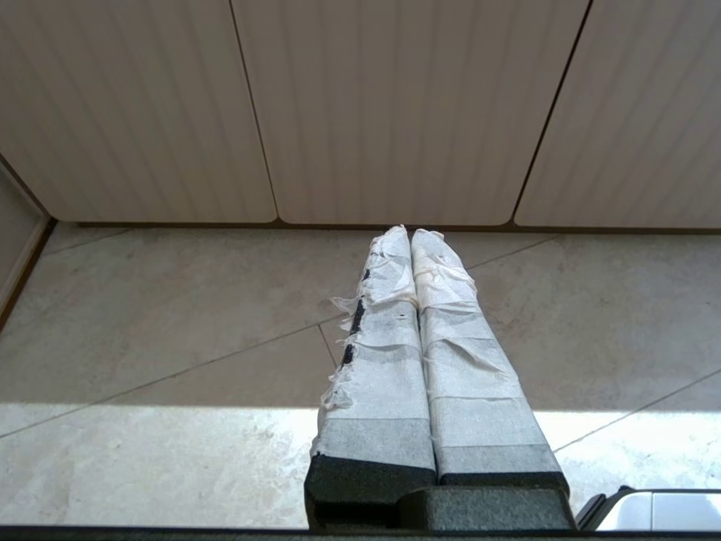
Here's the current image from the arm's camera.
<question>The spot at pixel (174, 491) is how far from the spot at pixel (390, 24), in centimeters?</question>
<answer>69.9cm.</answer>
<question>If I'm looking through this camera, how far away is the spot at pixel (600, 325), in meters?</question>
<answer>0.850m.</answer>
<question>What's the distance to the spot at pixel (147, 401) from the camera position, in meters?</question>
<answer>0.779m.</answer>
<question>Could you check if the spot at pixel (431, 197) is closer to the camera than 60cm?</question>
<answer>Nope.</answer>
